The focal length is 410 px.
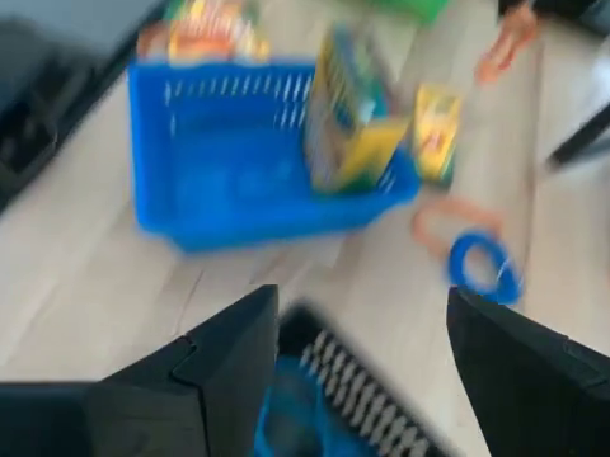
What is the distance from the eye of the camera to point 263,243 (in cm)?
27.1

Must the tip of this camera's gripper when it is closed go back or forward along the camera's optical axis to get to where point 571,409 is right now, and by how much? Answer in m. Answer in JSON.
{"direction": "back", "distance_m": 0.050}

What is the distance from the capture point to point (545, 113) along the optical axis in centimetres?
38.2

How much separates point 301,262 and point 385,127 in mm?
107

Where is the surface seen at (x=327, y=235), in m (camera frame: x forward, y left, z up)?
(0.281, -0.016, -0.005)

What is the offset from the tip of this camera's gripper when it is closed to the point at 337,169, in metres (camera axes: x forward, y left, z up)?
(0.133, -0.002, 0.054)

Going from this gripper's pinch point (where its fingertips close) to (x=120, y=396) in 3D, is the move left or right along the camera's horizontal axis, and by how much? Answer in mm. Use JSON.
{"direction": "left", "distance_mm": 36}

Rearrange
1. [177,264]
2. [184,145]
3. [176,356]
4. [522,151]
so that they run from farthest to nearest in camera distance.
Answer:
[522,151]
[184,145]
[177,264]
[176,356]

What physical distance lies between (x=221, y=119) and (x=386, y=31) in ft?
0.678

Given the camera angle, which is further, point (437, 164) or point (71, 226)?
point (437, 164)

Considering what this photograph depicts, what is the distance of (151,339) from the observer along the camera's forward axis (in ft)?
0.767

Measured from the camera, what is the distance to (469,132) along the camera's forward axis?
35.2 centimetres

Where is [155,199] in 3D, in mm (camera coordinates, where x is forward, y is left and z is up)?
(230, 81, 16)

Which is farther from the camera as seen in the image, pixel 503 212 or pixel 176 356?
pixel 503 212

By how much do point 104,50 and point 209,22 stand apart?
83 millimetres

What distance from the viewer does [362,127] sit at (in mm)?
202

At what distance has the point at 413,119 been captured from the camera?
33.3 centimetres

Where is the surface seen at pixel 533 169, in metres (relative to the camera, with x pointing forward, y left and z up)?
(0.345, -0.199, 0.052)

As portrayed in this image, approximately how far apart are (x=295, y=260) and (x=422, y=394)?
11.3cm

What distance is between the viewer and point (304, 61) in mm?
269

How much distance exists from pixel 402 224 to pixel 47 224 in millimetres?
227

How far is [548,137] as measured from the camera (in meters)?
0.368

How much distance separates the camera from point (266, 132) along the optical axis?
12.18 inches

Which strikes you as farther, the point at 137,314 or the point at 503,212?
the point at 503,212

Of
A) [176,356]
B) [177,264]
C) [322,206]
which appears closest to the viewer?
[176,356]

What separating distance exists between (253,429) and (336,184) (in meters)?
0.180

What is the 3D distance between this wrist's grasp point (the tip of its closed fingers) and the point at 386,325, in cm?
16.1
